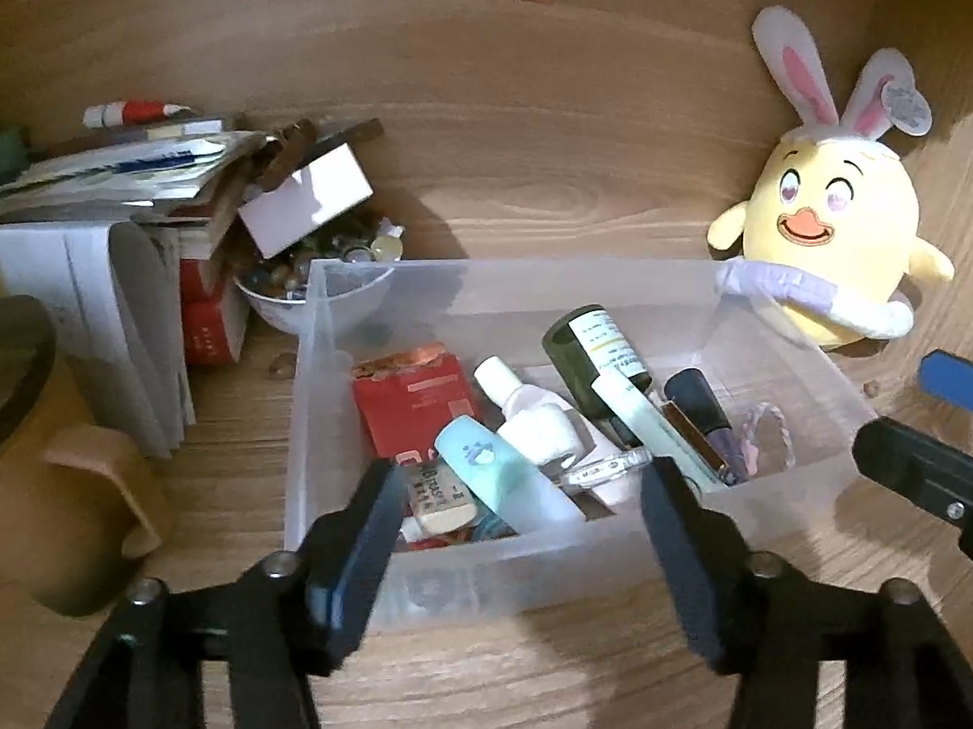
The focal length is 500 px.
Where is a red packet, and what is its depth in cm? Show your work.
Position in the image: (412, 397)
Edge pixels: (363, 420), (469, 390)
Size in pixels = sqrt((469 - 363)^2 + (420 - 390)^2) = 110 px
Real size ≈ 5.4 cm
Depth = focal length * real size / size in pixels = 500 * 5.4 / 110 = 24.5 cm
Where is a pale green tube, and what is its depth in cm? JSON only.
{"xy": [636, 416], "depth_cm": 22.6}
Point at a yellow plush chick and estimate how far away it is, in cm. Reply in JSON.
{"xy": [833, 223], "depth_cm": 30.2}
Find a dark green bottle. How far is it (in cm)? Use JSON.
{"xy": [597, 339], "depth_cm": 25.6}
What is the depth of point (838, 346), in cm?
34.3
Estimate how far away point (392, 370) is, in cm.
24.2
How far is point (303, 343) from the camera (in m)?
0.183
